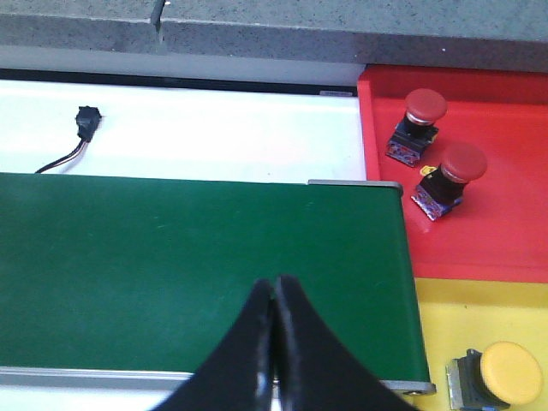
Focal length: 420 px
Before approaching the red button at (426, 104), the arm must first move 14 centimeters right and 1 centimeter up.
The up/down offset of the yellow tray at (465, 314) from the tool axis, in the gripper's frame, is 15 centimeters down.
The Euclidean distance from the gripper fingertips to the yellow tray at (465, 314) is 30 centimeters.
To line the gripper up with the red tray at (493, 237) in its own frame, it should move 20 centimeters right and 11 centimeters down.
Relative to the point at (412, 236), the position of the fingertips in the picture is lower.
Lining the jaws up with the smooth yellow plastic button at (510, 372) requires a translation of 15 centimeters right and 13 centimeters down.
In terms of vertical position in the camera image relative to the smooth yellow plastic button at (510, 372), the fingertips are further up.
